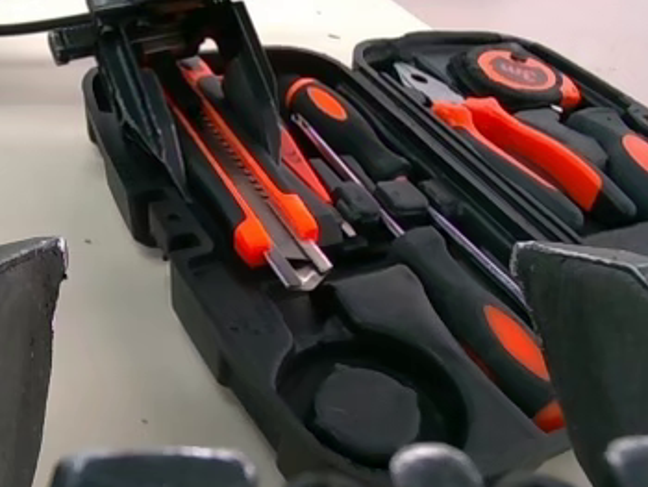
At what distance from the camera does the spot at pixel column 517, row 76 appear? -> 422mm.
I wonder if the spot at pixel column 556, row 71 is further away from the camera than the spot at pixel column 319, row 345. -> Yes.
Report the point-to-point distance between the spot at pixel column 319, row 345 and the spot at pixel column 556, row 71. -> 277mm.
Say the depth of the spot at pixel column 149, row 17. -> 278mm.
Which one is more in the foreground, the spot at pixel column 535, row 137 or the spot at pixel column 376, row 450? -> The spot at pixel column 376, row 450.
